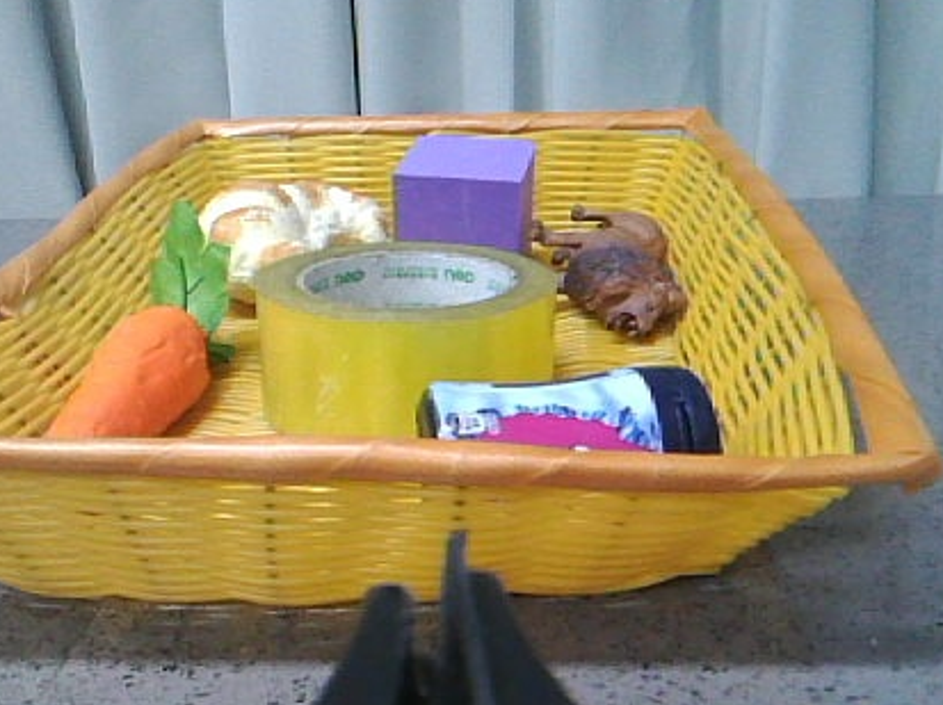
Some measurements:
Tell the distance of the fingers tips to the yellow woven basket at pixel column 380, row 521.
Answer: The straight-line distance between the gripper tips and the yellow woven basket at pixel column 380, row 521 is 155 mm.
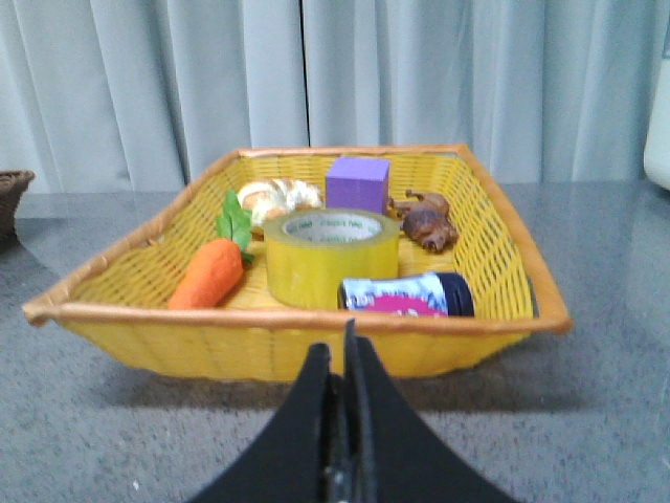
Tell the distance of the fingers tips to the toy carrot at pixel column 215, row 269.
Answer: The straight-line distance between the gripper tips and the toy carrot at pixel column 215, row 269 is 301 mm.
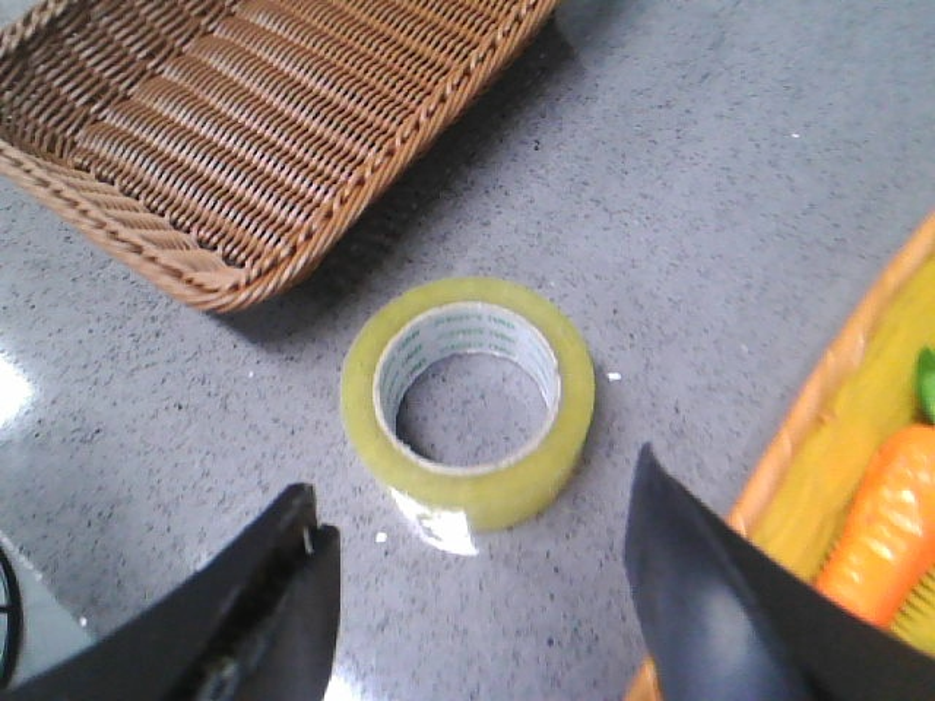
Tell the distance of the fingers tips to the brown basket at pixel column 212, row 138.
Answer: The straight-line distance between the gripper tips and the brown basket at pixel column 212, row 138 is 379 mm.
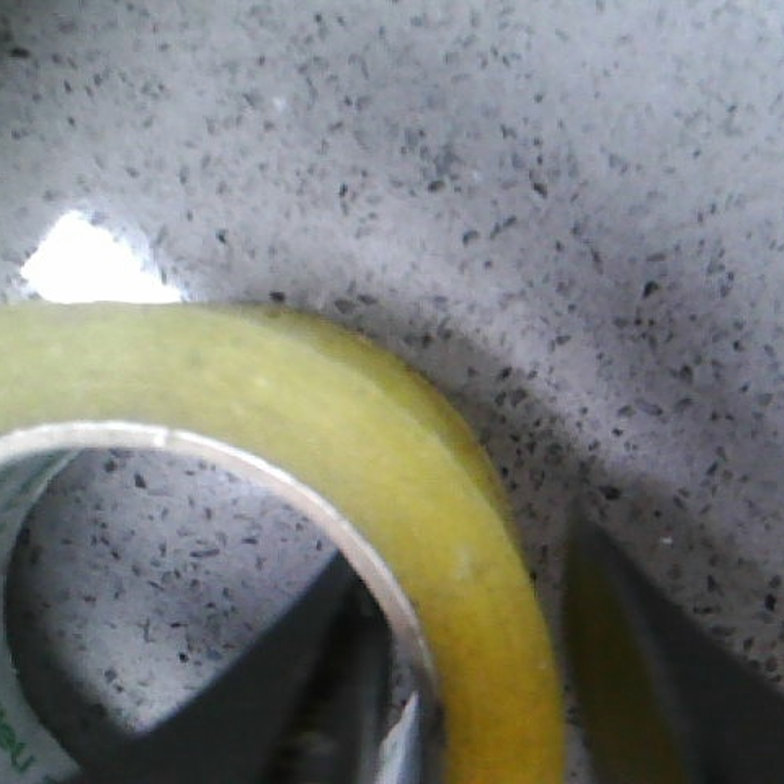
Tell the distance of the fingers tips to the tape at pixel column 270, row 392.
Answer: The straight-line distance between the gripper tips and the tape at pixel column 270, row 392 is 45 mm.
